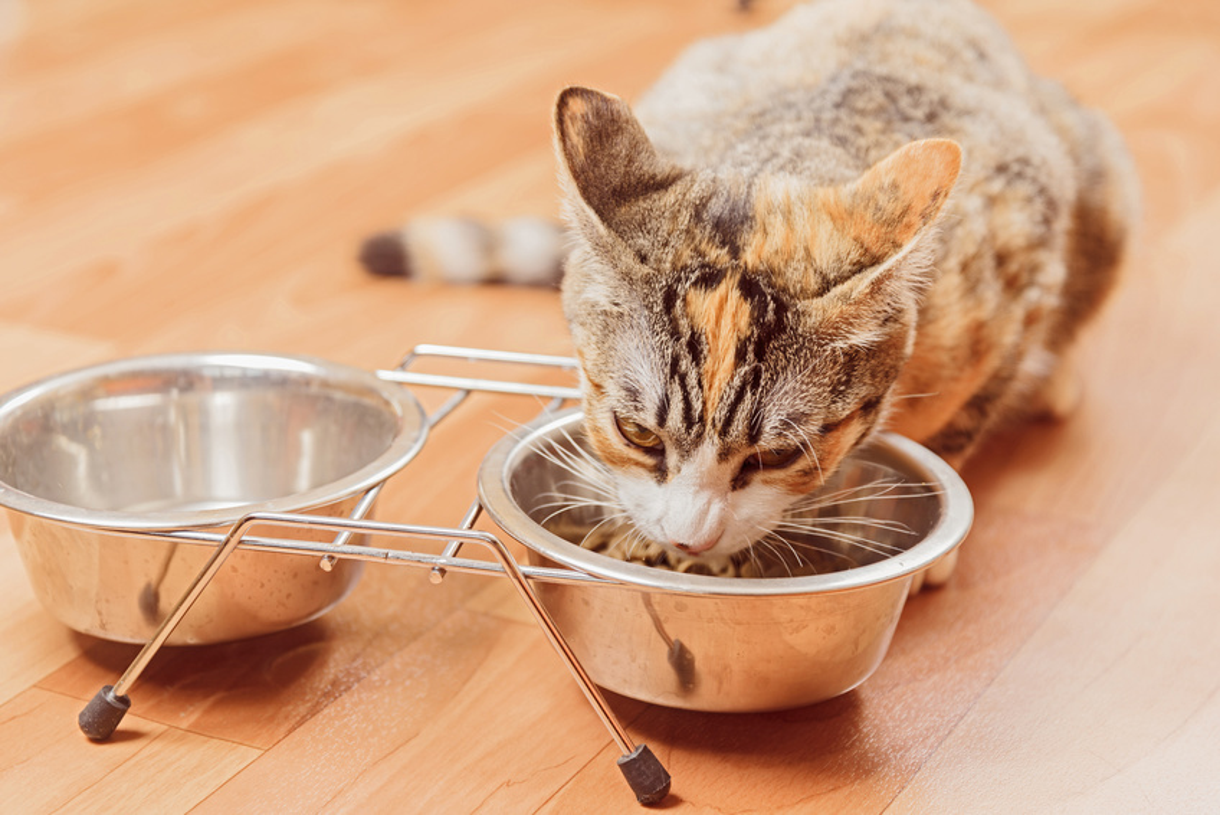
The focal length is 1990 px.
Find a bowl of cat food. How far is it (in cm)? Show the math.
Location: (734, 602)
Opposite edges: (488, 511), (950, 555)
Apparent size = √((950 − 488)² + (555 − 511)²) = 464 px
Real size ≈ 12.7 cm
Distance = focal length × real size ÷ apparent size = 1990 × 12.7 ÷ 464 = 54.5 cm
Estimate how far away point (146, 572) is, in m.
0.55
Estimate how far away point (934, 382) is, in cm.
63.1
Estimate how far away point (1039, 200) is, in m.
0.67
